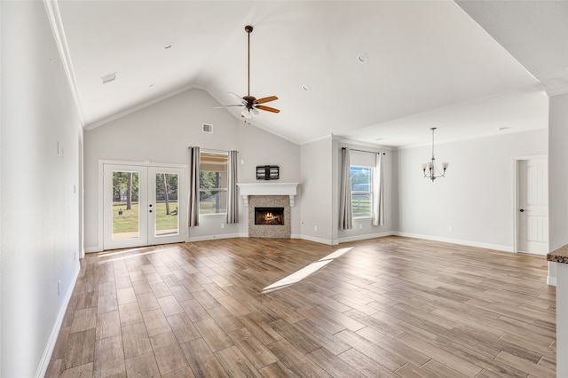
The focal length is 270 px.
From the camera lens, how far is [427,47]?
353 centimetres

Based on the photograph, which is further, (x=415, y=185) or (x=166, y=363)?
(x=415, y=185)

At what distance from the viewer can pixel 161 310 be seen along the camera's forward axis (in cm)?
302

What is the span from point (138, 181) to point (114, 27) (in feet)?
13.9

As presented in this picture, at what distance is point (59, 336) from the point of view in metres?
2.47

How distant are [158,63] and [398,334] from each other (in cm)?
497

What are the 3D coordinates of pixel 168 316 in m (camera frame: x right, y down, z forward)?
(-1.23, 1.35, 2.87)

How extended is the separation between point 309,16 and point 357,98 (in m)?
1.74

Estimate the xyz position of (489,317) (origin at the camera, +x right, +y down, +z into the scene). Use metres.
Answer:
(2.17, 1.36, 2.85)

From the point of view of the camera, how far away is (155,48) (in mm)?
3781

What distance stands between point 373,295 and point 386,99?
3.31 m

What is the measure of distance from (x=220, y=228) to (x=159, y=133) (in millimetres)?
2937

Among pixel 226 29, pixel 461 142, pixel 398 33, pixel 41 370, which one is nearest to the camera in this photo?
pixel 41 370

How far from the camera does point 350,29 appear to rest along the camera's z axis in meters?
3.73

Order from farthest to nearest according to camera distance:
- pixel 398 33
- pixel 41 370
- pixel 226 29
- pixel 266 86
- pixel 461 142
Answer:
pixel 461 142 → pixel 266 86 → pixel 226 29 → pixel 398 33 → pixel 41 370

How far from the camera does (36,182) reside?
1.87 m

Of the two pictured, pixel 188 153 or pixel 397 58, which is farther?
pixel 188 153

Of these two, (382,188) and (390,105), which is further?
(382,188)

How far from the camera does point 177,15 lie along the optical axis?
127 inches

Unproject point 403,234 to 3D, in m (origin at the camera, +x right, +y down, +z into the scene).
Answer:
(3.65, 1.40, 8.25)

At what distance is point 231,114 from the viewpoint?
7.71 m

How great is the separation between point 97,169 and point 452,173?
859 cm

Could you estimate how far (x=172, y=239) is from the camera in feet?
22.5
